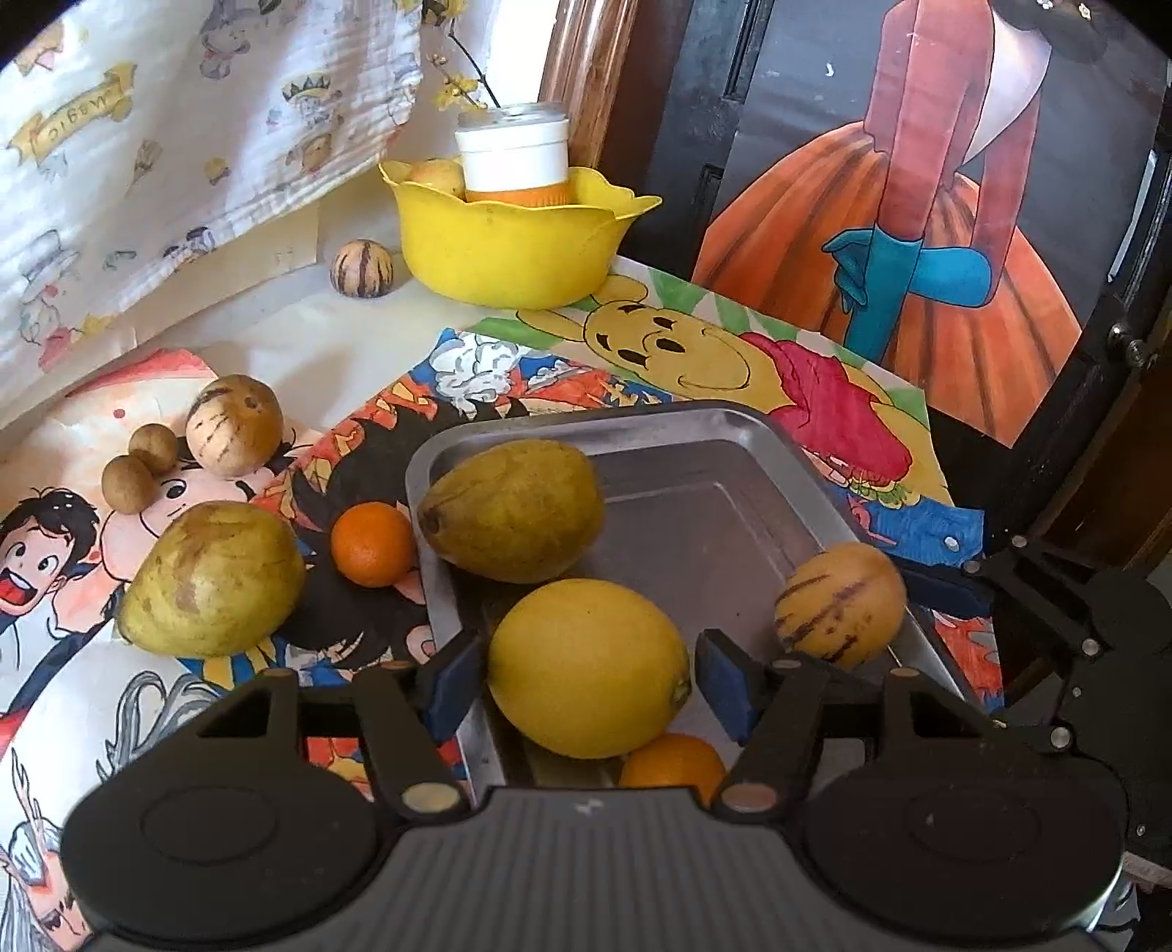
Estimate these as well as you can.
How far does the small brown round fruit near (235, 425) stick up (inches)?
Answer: 1.7
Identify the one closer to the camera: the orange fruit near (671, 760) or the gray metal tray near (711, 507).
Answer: orange fruit
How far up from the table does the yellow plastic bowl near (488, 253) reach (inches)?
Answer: 3.9
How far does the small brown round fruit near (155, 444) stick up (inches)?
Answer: 0.9
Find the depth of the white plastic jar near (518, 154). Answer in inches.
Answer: 12.4
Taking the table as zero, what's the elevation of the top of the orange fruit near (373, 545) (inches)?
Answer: 1.0
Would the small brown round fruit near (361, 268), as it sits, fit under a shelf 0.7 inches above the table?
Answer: No.
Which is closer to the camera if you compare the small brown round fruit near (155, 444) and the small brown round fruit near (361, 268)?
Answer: small brown round fruit near (155, 444)
